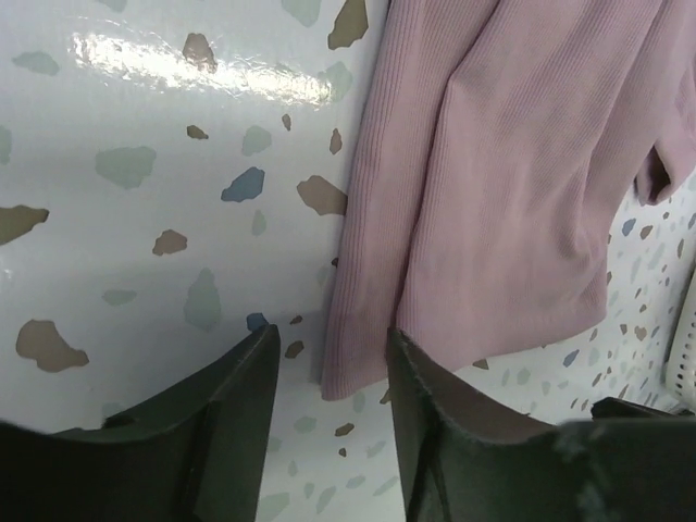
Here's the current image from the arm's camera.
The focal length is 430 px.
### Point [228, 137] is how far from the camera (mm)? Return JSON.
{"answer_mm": 130}

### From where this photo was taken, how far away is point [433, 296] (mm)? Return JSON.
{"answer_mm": 190}

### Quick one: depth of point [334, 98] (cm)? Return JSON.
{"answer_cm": 14.6}

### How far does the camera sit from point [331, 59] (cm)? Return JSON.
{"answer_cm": 14.2}

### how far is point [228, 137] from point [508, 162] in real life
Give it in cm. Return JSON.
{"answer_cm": 13.4}

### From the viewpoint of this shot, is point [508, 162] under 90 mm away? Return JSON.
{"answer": false}

